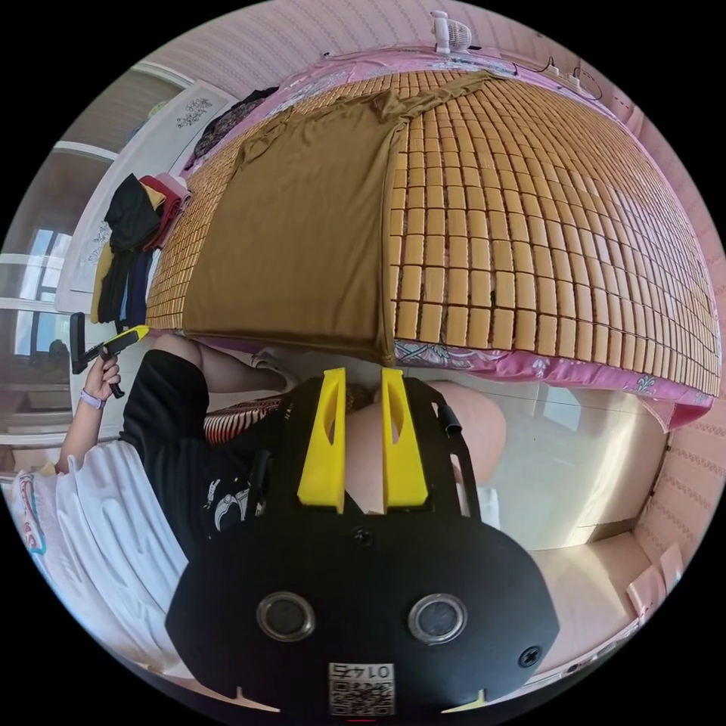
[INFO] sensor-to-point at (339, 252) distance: 19.5cm.
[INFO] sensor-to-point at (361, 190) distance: 18.7cm.
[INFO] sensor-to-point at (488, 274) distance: 14.8cm.
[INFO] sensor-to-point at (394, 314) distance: 17.9cm.
